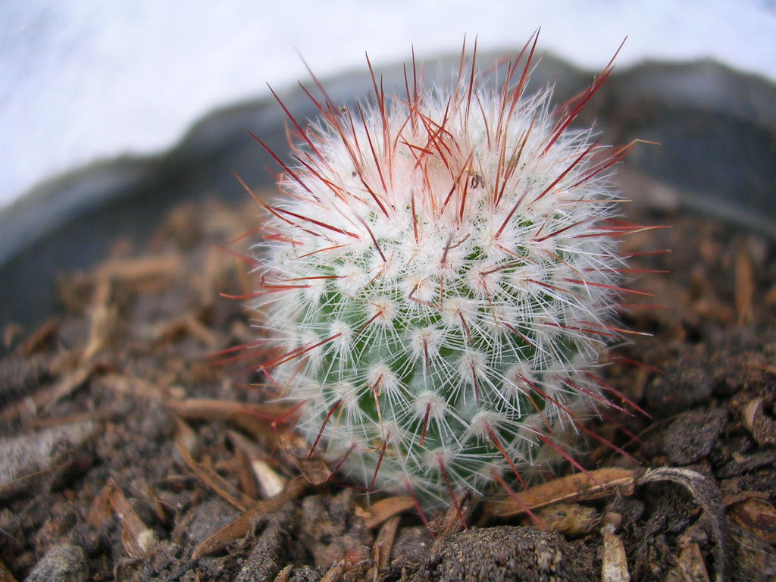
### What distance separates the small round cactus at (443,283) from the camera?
approx. 7.2cm

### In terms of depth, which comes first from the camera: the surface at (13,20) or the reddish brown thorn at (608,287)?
the reddish brown thorn at (608,287)

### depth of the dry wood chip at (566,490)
approx. 8.2cm

